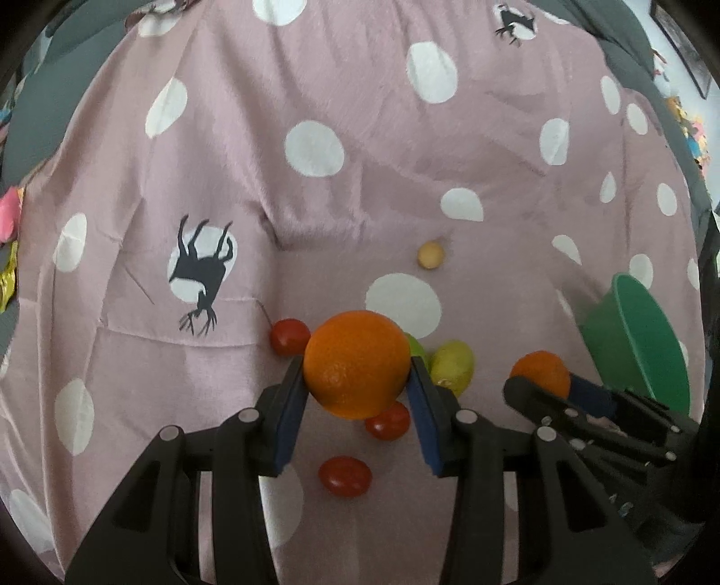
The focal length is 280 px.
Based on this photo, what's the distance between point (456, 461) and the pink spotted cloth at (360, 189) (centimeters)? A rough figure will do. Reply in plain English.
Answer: approx 25 cm
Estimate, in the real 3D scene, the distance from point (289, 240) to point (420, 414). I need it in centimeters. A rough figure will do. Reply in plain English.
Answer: Roughly 20 cm in a straight line.
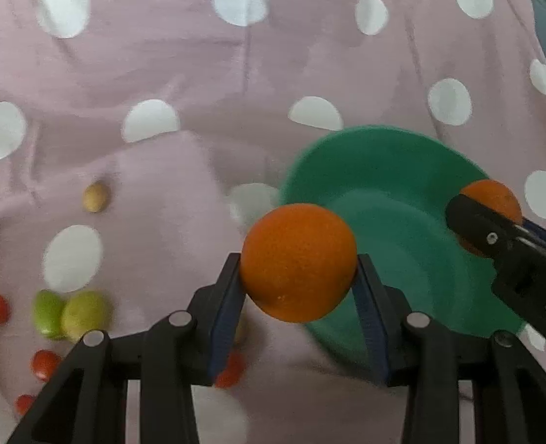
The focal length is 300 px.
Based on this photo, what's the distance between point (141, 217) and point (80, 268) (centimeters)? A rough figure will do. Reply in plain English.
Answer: approx 8 cm
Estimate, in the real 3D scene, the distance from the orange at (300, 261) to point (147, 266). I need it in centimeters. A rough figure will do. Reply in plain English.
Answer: Roughly 18 cm in a straight line.
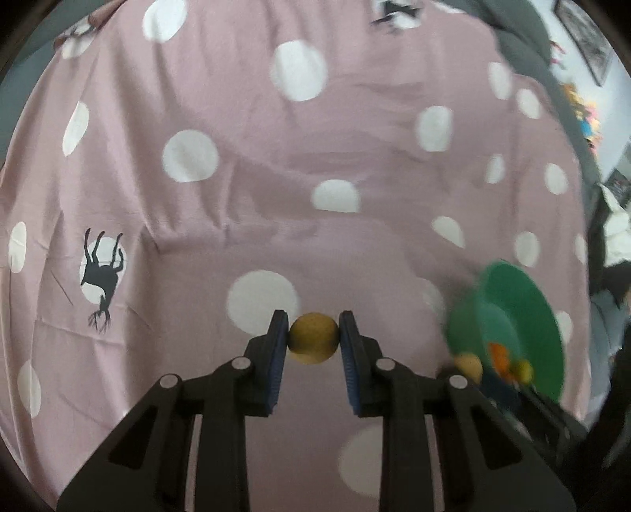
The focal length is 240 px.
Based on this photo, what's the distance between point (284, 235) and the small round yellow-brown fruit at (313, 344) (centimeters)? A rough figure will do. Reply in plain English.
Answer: approx 17 cm
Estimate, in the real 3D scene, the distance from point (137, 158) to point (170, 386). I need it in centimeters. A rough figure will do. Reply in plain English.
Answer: Roughly 24 cm in a straight line.
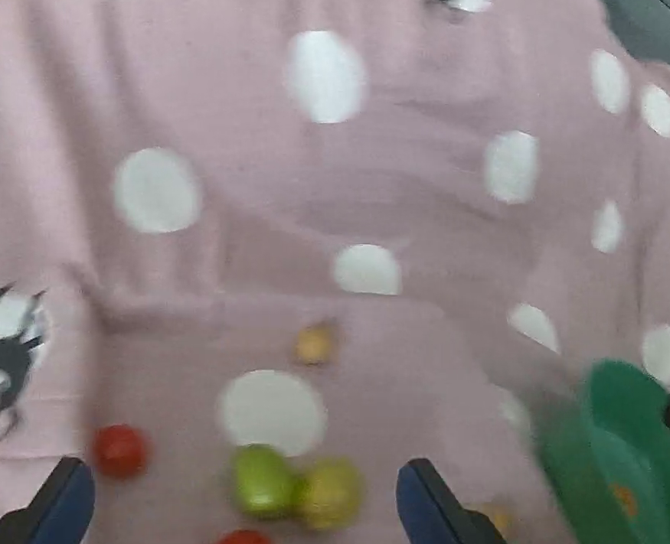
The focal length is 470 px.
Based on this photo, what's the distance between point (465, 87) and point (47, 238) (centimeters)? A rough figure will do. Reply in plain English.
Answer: approx 35 cm
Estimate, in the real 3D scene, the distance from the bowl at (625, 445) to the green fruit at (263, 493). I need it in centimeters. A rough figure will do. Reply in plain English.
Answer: Roughly 35 cm in a straight line.
